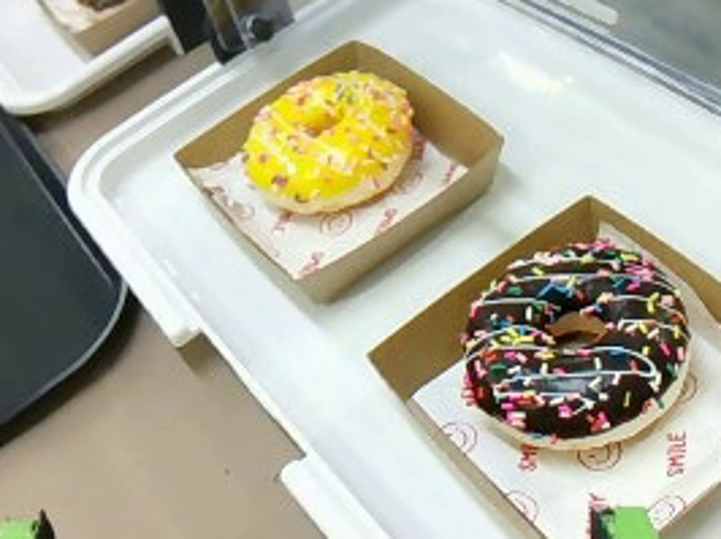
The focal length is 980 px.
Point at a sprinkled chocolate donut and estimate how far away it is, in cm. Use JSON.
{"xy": [575, 342], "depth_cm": 38.1}
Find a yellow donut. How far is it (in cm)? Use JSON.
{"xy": [334, 139], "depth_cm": 50.5}
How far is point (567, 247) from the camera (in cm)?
44.1
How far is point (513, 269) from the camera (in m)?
0.41
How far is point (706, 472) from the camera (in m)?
0.36
